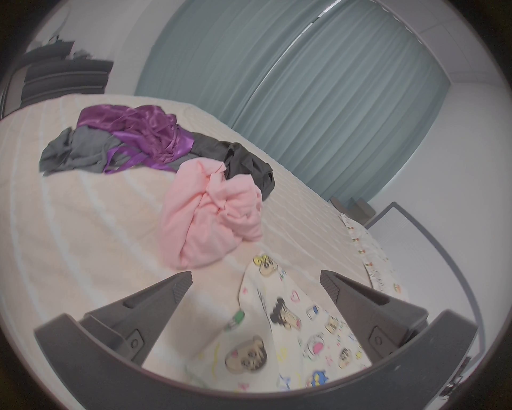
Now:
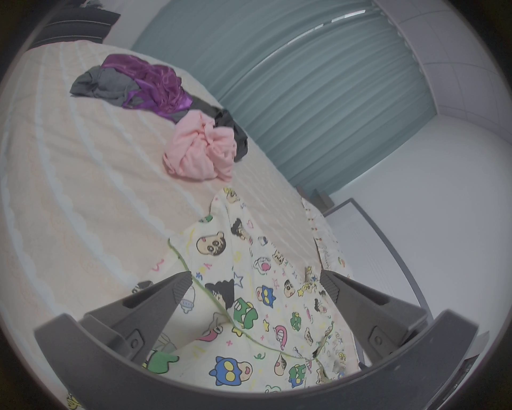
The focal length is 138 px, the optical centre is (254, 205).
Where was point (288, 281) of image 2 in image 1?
[344, 349]
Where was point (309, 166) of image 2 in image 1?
[341, 174]
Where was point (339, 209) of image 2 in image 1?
[383, 217]
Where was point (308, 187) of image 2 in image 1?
[344, 197]
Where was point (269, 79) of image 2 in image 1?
[278, 92]
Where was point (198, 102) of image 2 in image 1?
[202, 139]
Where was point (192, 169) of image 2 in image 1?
[200, 257]
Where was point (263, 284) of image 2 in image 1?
[314, 370]
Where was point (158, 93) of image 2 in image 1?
[147, 142]
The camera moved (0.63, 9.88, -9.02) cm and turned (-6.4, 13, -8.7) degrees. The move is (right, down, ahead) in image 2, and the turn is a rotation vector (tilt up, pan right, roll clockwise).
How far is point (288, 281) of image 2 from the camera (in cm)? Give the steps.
Match in image 1: (344, 349)
Lens distortion: too large to triangulate
Estimated depth ≈ 31.3 cm
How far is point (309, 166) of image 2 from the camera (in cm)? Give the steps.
Match in image 1: (341, 174)
Lens distortion: too large to triangulate
Estimated depth ≈ 146.6 cm
